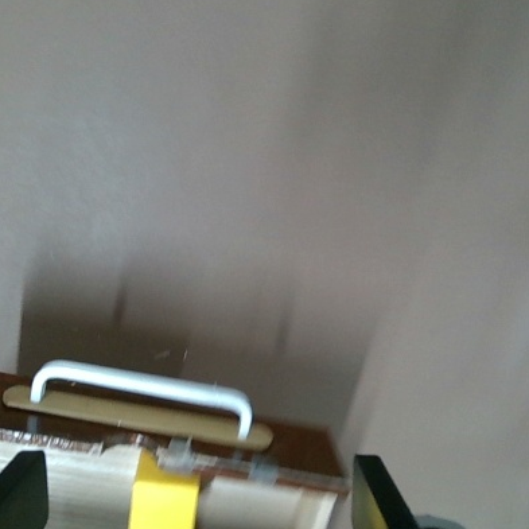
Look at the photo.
To reach the white handle, which vertical direction in the picture must the box seen at column 267, row 501 travel? Format: JSON
Answer:
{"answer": "up"}
The yellow block seen at column 164, row 498 is where the box seen at column 267, row 501 has to end up. Which way does it move, left or right? Format: JSON
Answer:
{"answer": "left"}
Looking at this image, if the gripper moves 54 centimeters forward, will the fingertips travel beyond the yellow block seen at column 164, row 498? Format: JSON
Answer:
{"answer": true}
in the photo, does the yellow block seen at column 164, row 498 have to go down or up to get to the white handle? Format: JSON
Answer:
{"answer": "up"}
